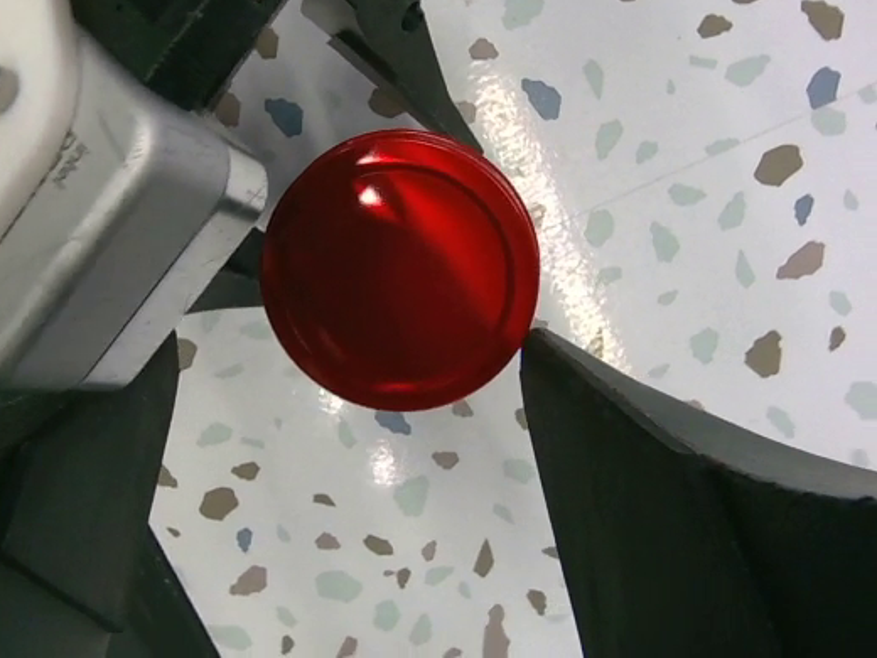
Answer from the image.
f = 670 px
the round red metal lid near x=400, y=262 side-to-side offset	1.2 centimetres to the right.
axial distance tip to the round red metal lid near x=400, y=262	1.3 centimetres.
